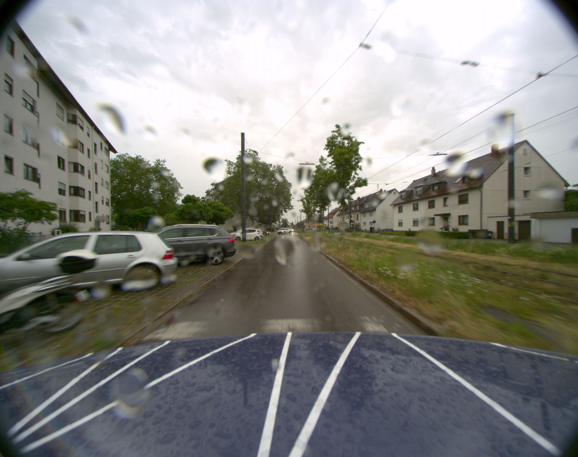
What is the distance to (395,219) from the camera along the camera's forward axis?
4341cm

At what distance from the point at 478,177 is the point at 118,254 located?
35220 mm

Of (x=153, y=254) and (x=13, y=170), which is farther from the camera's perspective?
(x=13, y=170)

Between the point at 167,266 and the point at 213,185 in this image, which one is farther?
the point at 213,185

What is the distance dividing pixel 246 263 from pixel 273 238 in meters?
20.5

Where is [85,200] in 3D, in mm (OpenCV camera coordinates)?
(-25307, -3781, 25114)

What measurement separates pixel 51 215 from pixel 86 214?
17.7m

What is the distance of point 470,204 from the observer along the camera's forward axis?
84.3 ft

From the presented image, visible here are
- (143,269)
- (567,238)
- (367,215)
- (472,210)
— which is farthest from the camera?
(367,215)

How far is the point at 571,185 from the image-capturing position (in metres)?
24.0

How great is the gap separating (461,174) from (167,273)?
35364 mm

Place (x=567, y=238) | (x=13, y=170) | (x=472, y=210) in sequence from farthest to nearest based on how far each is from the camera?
(x=472, y=210), (x=567, y=238), (x=13, y=170)

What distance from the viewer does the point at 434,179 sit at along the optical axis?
35894 millimetres

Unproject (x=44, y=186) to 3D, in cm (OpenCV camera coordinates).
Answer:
(-2270, -404, 1873)

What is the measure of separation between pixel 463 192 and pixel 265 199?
3579cm

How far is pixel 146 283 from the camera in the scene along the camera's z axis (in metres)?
4.91

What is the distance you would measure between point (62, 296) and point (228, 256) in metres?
5.89

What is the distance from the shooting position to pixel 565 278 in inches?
245

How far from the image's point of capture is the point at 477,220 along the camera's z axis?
24810mm

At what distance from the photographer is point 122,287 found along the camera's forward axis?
475cm

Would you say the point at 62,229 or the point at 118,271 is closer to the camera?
the point at 118,271

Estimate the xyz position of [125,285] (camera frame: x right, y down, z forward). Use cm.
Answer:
(-384, 127, 475)

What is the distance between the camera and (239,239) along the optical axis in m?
22.2
